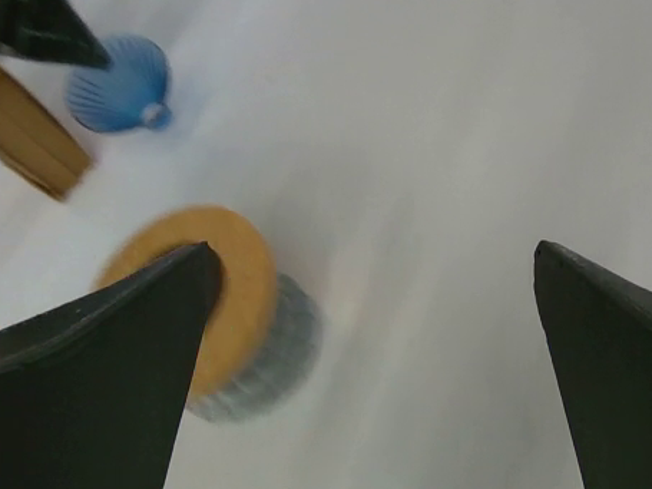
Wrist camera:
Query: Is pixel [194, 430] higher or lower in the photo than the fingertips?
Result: lower
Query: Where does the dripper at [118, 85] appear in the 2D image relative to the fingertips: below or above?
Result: above
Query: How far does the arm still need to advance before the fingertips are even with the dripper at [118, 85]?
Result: roughly 31.7 cm
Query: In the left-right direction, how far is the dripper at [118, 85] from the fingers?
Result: 23.4 cm to the left
